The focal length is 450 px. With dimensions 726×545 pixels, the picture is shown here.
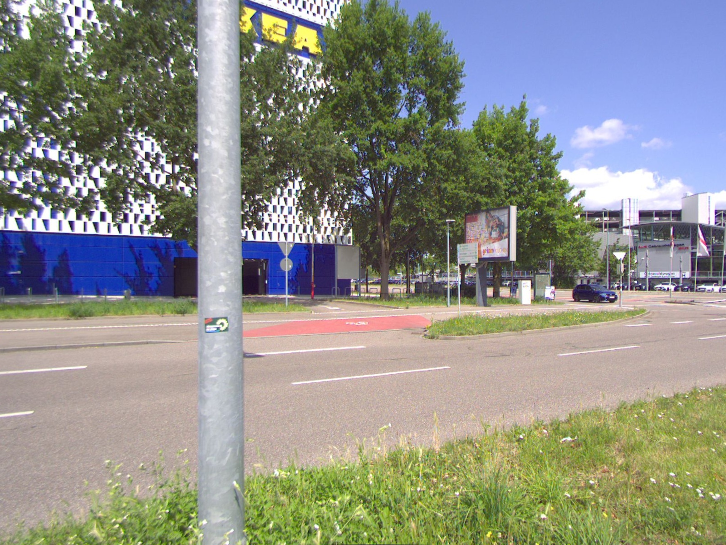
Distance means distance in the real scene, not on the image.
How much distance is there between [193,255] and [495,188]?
29722mm

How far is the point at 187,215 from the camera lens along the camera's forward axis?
6.20 feet

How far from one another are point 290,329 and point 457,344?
19.2 feet

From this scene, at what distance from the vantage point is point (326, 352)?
32.1 ft

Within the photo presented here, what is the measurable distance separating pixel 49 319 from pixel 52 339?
4.80m

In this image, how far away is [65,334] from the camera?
12.3 metres

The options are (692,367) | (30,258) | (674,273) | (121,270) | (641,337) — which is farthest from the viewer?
(674,273)

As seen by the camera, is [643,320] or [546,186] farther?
[546,186]

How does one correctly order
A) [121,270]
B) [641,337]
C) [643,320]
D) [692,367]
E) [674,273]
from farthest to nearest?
[674,273] → [121,270] → [643,320] → [641,337] → [692,367]

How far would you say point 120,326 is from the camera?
1403 cm

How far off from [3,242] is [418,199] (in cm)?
2713

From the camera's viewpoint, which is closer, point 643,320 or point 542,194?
point 643,320

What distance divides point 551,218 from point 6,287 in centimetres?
3759

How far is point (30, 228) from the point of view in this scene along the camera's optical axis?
3077 cm

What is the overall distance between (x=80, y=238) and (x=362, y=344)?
29.4 metres

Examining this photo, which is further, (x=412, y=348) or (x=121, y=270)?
(x=121, y=270)

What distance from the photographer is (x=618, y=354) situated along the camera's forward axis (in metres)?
8.90

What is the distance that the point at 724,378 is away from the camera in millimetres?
5818

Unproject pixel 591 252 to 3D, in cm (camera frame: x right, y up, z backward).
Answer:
(3962, 327, -7588)

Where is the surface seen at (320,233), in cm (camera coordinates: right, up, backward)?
(-465, 412, -4918)

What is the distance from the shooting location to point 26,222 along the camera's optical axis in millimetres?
30617

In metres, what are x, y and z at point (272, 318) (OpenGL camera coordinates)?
(-3.35, -1.66, -16.84)

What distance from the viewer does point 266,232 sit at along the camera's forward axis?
129 feet
